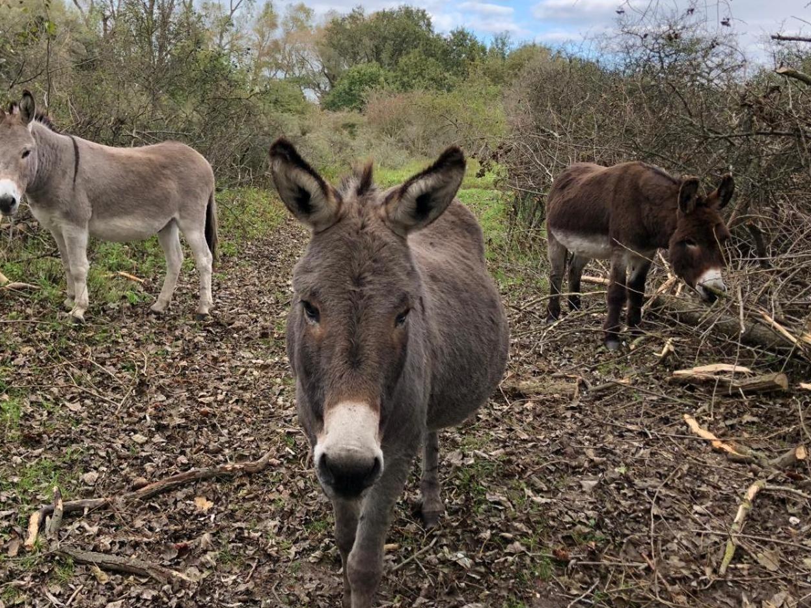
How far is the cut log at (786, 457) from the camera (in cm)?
392.8
